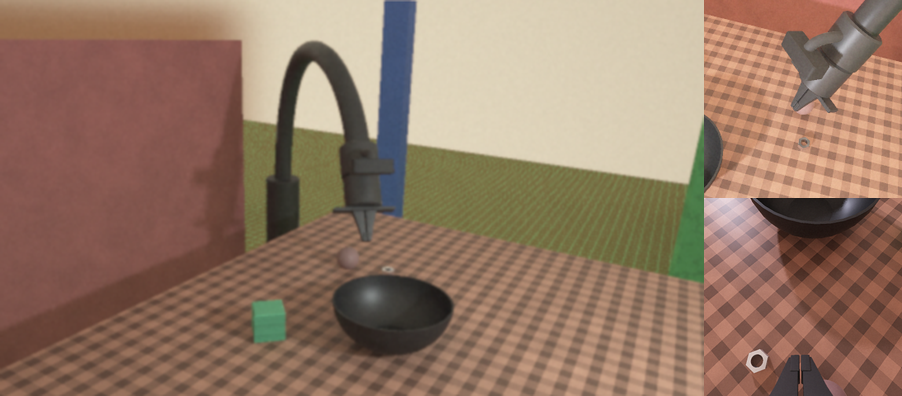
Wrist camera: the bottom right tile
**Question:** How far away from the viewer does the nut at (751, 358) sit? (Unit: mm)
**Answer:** 157

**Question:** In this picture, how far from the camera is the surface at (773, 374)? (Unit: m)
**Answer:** 0.161

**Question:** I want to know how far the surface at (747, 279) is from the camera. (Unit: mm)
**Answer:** 195

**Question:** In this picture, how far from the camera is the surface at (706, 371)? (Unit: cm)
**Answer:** 15.9

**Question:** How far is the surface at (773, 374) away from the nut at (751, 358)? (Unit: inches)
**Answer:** 1.1

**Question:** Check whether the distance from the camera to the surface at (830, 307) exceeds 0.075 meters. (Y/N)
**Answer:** Y

